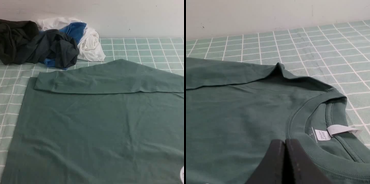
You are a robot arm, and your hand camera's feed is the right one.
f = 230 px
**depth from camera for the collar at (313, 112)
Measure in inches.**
15.0in

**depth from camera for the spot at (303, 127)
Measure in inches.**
13.9in

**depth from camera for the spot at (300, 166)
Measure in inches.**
3.4in

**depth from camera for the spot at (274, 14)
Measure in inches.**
28.2in

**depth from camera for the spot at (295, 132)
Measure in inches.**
13.5in

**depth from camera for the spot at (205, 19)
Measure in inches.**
28.0in

